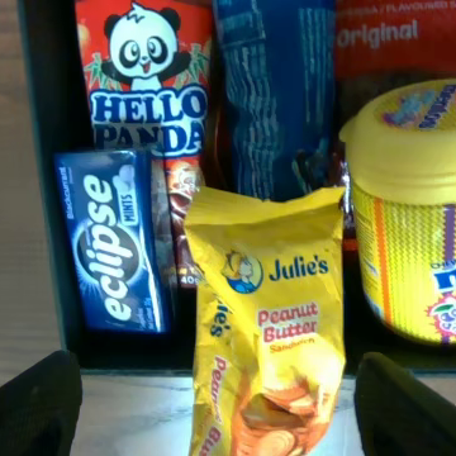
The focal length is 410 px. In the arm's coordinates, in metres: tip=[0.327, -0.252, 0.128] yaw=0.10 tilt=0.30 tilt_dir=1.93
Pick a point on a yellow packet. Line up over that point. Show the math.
Yellow packet: pixel (264, 245)
Going straight down, the gripper lands at: (222, 305)
Error right in the image ~ 0.013 m
Error up in the image ~ 0.023 m
Image right, in the arm's axes = (cos(yaw), sin(yaw)) = (cos(0.10), sin(0.10)) = (0.995, 0.100)
Image up, in the arm's axes = (-sin(yaw), cos(yaw)) = (-0.100, 0.995)
Move = error right * image right + error up * image up = 0.013 * (0.995, 0.100) + 0.023 * (-0.100, 0.995) = (0.011, 0.024) m
Target = tip + move = (0.327, -0.252) + (0.011, 0.024) = (0.338, -0.228) m
Length of the move = sqrt(0.011**2 + 0.024**2) = 0.026 m
Already lined up (within 0.02 m)? 0.026 >= 0.02, so no
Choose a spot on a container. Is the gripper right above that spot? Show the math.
Container: pixel (437, 139)
Going straight down, the gripper lands at: (222, 305)
Error right in the image ~ 0.063 m
Error up in the image ~ 0.056 m
Image right, in the arm's axes = (cos(yaw), sin(yaw)) = (cos(0.10), sin(0.10)) = (0.995, 0.100)
Image up, in the arm's axes = (-sin(yaw), cos(yaw)) = (-0.100, 0.995)
Move = error right * image right + error up * image up = 0.063 * (0.995, 0.100) + 0.056 * (-0.100, 0.995) = (0.057, 0.062) m
Target = tip + move = (0.327, -0.252) + (0.057, 0.062) = (0.384, -0.190) m
Length of the move = sqrt(0.057**2 + 0.062**2) = 0.084 m
Lined up (within 0.02 m)? 0.084 >= 0.02, so no
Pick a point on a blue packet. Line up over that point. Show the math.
Blue packet: pixel (112, 179)
Going straight down, the gripper lands at: (222, 305)
Error right in the image ~ -0.042 m
Error up in the image ~ 0.041 m
Image right, in the arm's axes = (cos(yaw), sin(yaw)) = (cos(0.10), sin(0.10)) = (0.995, 0.100)
Image up, in the arm's axes = (-sin(yaw), cos(yaw)) = (-0.100, 0.995)
Move = error right * image right + error up * image up = -0.042 * (0.995, 0.100) + 0.041 * (-0.100, 0.995) = (-0.046, 0.037) m
Target = tip + move = (0.327, -0.252) + (-0.046, 0.037) = (0.281, -0.215) m
Length of the move = sqrt((-0.046)**2 + 0.037**2) = 0.059 m
Already lined up (within 0.02 m)? 0.059 >= 0.02, so no
